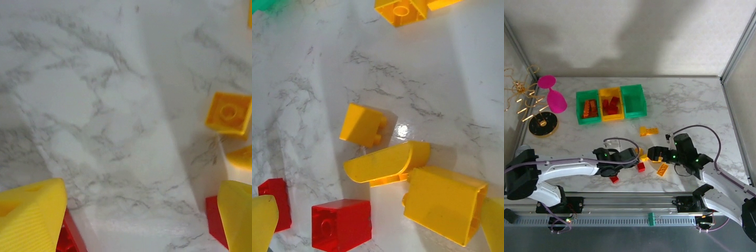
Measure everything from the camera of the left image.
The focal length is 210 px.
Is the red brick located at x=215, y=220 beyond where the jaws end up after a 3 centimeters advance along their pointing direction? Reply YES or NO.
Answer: YES
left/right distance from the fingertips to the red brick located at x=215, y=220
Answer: Approximately 2.4 inches right.
